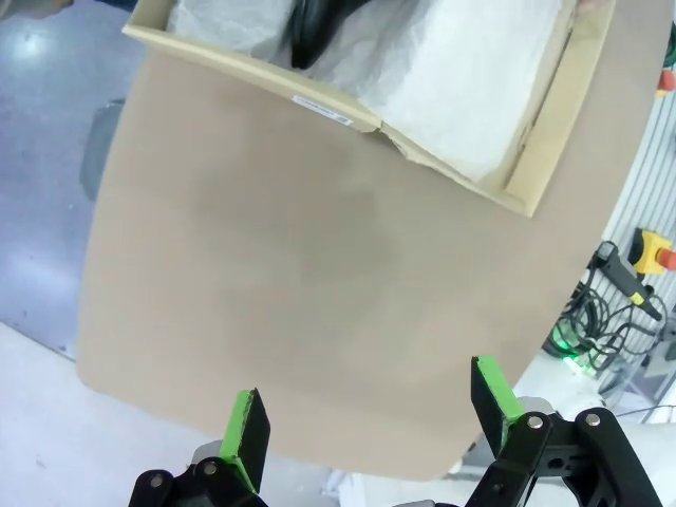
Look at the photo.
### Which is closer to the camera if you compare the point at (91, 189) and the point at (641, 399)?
the point at (641, 399)

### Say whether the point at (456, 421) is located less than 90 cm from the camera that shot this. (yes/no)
yes

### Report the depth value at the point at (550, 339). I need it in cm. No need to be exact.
61 cm

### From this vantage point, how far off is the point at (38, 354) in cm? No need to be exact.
123 cm

